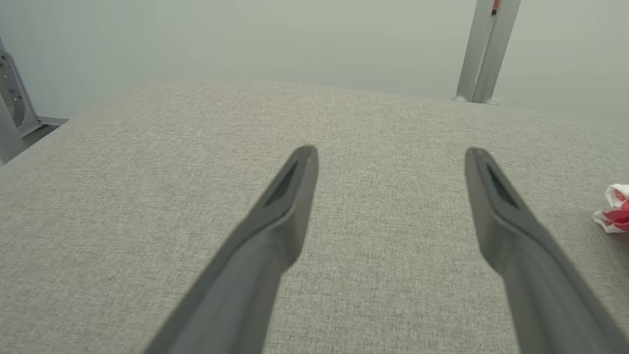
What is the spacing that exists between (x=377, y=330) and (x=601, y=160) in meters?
0.279

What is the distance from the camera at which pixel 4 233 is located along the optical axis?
272mm

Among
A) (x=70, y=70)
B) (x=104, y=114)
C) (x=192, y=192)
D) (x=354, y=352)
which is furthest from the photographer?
(x=70, y=70)

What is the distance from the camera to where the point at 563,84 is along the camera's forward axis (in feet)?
2.124

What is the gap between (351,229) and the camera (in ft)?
0.823

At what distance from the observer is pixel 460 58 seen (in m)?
0.664

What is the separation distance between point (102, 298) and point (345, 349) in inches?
5.42

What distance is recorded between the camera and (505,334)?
0.192 m

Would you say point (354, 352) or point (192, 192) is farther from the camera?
point (192, 192)

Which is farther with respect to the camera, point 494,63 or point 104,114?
point 494,63

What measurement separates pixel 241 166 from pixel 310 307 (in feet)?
0.454

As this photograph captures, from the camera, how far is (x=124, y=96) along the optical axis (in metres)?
0.446

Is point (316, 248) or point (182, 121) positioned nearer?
point (316, 248)

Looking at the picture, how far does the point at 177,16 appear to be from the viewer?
28.74 inches

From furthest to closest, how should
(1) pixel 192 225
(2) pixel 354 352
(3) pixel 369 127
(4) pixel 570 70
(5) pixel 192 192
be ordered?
(4) pixel 570 70, (3) pixel 369 127, (5) pixel 192 192, (1) pixel 192 225, (2) pixel 354 352

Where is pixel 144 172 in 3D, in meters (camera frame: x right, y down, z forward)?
(-0.131, -0.004, 0.313)

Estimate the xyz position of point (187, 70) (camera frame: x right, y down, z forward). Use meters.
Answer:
(-0.261, -0.223, 0.798)

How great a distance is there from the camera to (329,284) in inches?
8.75

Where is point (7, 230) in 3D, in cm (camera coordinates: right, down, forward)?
(-20.1, 3.5, 27.5)

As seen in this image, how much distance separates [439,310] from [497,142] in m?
0.201

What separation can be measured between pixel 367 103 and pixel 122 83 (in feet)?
2.152

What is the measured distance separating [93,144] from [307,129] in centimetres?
18.7

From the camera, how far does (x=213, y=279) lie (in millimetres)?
70
